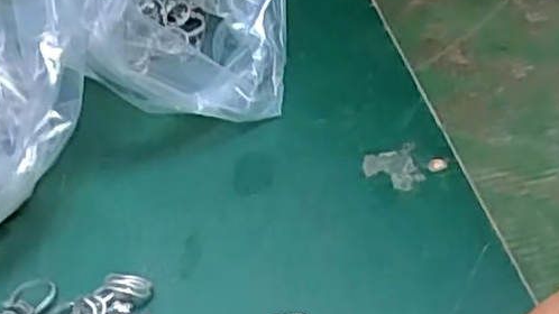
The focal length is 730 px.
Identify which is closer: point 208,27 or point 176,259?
point 176,259

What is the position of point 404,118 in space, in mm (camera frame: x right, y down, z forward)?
(74, -23, 423)

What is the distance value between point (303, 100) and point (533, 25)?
4.406 ft

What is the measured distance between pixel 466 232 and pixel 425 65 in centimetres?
122.1

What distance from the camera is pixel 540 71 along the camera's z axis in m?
1.530

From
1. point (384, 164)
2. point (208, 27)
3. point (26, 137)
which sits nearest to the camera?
point (26, 137)

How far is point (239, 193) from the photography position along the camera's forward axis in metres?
0.398

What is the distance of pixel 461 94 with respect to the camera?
146.7 centimetres

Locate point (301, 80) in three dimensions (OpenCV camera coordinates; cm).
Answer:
(1.4, -4.7, 45.4)

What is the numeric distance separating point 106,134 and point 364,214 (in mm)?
155

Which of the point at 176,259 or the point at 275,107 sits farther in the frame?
the point at 275,107

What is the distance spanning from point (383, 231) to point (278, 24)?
5.59 inches

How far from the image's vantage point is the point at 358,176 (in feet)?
1.304

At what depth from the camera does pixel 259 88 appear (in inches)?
17.04

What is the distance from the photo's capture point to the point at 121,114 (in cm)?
42.9

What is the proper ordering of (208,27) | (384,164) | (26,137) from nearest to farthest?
(26,137) → (384,164) → (208,27)

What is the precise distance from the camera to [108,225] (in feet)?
1.270

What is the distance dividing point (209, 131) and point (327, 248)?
3.94 inches

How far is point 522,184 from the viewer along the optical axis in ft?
4.293

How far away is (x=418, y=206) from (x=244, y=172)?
0.320ft

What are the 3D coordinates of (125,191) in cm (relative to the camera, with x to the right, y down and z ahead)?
(-8.1, 1.9, 40.2)

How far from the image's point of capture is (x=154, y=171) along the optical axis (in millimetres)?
410

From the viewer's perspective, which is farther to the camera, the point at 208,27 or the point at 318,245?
the point at 208,27
